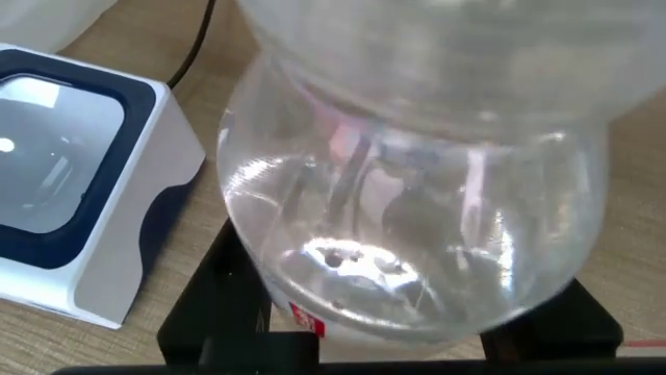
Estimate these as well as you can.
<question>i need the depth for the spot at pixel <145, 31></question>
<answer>26.5 cm</answer>
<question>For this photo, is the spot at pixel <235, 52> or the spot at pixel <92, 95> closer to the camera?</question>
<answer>the spot at pixel <92, 95></answer>
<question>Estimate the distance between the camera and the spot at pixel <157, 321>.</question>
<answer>17.7 cm</answer>
